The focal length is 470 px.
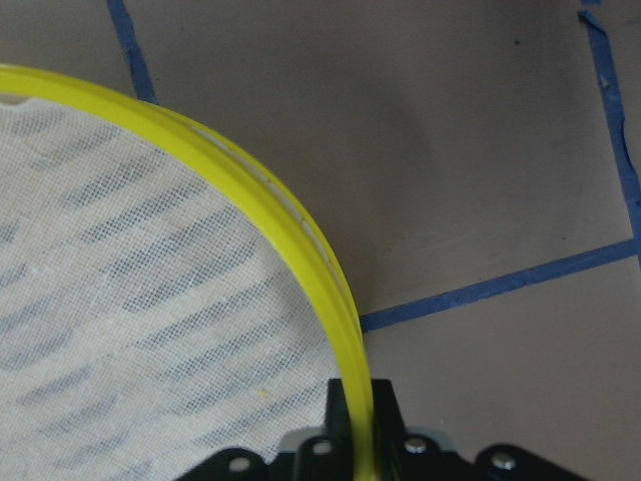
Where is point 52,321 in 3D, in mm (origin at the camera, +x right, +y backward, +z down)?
(-112, -193, 34)

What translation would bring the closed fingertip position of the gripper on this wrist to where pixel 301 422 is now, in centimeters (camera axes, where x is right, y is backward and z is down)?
(-2.0, -2.7, 1.5)

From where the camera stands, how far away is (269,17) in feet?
0.804

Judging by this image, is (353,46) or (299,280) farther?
(353,46)

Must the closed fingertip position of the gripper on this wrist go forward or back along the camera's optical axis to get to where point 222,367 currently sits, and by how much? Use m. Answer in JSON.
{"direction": "forward", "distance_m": 0.031}

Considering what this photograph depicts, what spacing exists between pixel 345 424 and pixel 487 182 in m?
0.175

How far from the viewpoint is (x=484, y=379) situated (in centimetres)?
27.3

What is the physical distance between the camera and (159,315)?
19.1 cm

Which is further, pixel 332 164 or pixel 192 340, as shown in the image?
pixel 332 164

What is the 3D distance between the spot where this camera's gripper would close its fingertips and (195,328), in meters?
0.074

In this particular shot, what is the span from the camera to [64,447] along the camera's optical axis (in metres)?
0.202

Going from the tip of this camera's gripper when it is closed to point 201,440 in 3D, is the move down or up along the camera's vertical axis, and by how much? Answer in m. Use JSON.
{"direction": "down", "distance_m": 0.026}

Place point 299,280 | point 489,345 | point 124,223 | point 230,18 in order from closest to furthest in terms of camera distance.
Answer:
point 299,280 → point 124,223 → point 230,18 → point 489,345

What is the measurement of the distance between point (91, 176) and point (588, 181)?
24.7 centimetres

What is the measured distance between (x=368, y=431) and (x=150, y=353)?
0.103m

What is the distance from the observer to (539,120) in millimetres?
252

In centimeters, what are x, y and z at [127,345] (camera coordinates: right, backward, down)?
(-8.2, -19.5, 4.4)

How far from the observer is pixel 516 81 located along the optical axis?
249mm

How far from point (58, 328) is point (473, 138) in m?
0.221

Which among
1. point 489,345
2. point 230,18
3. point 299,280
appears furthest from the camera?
point 489,345

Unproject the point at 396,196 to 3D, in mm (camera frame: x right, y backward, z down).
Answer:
(41, -258, -24)

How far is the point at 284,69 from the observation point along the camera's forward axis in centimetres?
24.9

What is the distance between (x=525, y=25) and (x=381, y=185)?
0.113m

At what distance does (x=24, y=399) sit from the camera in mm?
199

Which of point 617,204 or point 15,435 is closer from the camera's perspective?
point 15,435

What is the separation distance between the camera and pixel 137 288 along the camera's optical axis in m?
0.188
